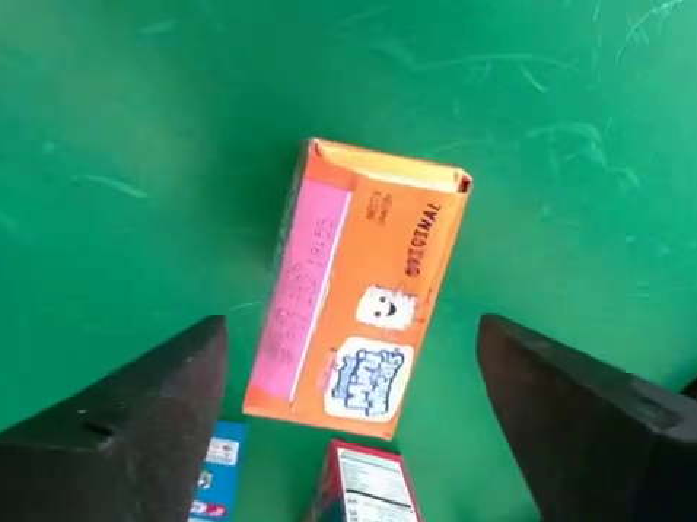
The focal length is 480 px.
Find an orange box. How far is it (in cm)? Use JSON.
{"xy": [372, 219], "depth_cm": 11.1}
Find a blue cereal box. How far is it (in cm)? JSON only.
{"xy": [216, 471], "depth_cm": 21.7}
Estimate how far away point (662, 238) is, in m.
0.245
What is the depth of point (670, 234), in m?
0.244
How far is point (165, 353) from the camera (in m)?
0.083
